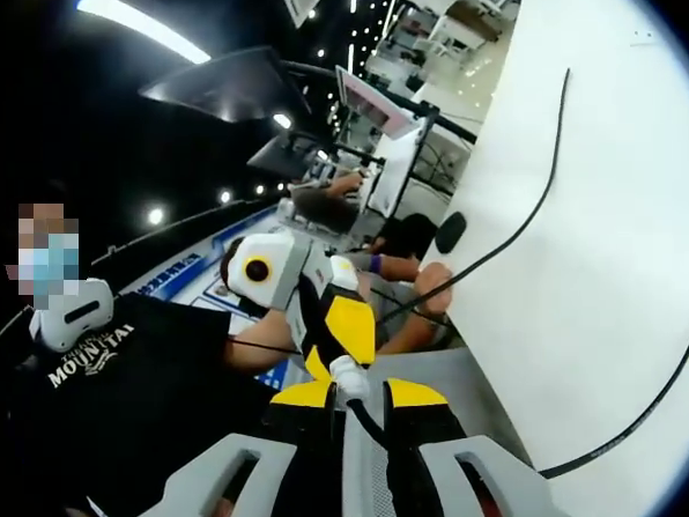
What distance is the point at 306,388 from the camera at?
3.6 inches.
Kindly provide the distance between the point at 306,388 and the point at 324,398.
0.4 inches.
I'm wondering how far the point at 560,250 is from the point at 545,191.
3.8 inches.
